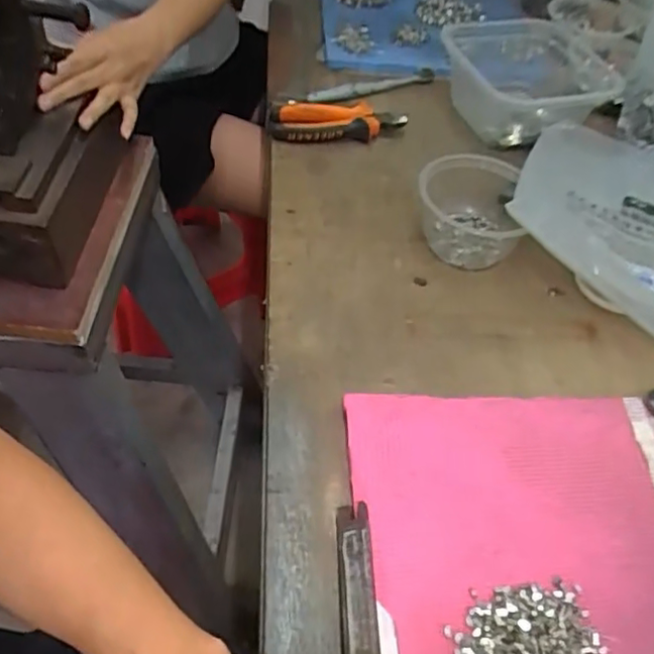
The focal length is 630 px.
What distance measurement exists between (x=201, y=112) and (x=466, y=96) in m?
0.41

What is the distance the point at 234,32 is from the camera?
3.361ft

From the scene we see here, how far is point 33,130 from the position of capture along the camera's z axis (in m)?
0.56

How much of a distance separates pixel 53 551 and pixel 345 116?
0.52 m

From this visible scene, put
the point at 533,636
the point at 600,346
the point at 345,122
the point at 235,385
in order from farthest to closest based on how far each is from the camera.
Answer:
the point at 235,385, the point at 345,122, the point at 600,346, the point at 533,636

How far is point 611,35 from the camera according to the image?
2.704 feet

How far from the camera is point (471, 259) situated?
590mm

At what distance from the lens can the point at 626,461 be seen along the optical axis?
45.7 cm

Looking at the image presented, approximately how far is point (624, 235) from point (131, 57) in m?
0.52

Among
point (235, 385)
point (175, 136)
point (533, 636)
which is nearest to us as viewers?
point (533, 636)

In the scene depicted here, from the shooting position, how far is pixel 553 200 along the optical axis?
0.55 m

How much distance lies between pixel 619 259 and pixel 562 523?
24.9 centimetres

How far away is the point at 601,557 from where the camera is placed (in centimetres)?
41.0

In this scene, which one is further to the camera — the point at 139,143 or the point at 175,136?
the point at 175,136

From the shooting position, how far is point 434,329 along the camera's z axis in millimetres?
541

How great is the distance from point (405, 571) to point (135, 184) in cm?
49.1

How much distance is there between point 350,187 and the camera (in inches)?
25.66

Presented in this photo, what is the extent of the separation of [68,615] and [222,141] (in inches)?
26.38

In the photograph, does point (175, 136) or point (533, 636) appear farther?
point (175, 136)

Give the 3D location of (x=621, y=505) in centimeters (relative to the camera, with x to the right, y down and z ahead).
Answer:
(20.5, 12.4, 43.5)

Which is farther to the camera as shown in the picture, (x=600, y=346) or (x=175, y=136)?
(x=175, y=136)

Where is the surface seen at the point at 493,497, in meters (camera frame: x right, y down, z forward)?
(0.115, 0.118, 0.432)

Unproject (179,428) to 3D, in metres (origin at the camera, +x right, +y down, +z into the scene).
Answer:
(-0.293, 0.201, 1.243)
